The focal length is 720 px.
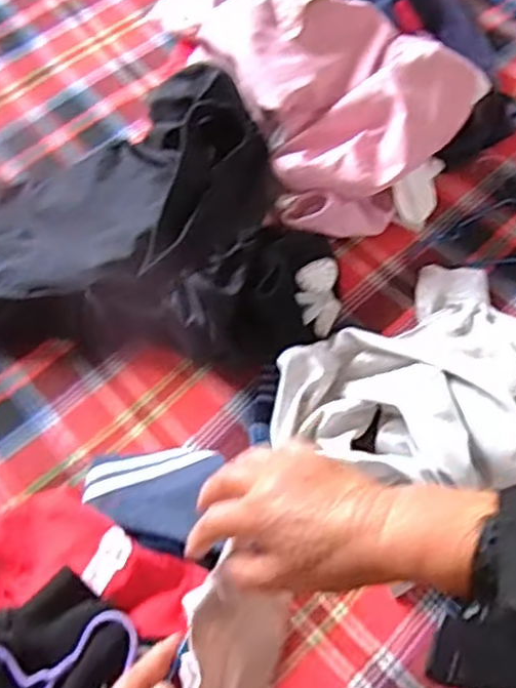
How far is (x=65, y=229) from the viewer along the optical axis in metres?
0.855

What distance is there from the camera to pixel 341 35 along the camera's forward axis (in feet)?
2.779

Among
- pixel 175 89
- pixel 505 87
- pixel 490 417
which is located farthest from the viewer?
pixel 505 87

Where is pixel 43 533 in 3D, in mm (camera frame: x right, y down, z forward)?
(-212, 186, 748)

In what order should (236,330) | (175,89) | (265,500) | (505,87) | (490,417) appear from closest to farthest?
1. (265,500)
2. (490,417)
3. (236,330)
4. (175,89)
5. (505,87)

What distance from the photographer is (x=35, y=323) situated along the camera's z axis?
919 mm

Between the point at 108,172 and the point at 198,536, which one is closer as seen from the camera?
the point at 198,536

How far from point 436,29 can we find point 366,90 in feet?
0.849

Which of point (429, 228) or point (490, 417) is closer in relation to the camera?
point (490, 417)

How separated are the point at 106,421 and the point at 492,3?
2.832 ft

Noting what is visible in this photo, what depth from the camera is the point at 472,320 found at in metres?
0.810

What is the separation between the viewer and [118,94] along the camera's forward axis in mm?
1031

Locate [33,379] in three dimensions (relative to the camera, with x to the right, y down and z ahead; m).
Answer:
(-0.261, 0.040, 0.858)

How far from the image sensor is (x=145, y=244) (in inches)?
31.49

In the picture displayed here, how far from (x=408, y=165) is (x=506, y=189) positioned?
0.189 metres

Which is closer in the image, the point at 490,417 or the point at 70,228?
the point at 490,417

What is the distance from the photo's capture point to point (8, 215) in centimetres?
93.4

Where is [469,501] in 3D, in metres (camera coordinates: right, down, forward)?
(0.110, 0.082, 0.383)

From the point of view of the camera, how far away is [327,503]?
415mm

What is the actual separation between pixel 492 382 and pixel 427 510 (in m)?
0.349

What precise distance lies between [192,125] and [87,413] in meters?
0.351

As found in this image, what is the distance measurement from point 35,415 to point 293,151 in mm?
431

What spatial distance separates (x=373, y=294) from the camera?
34.95 inches
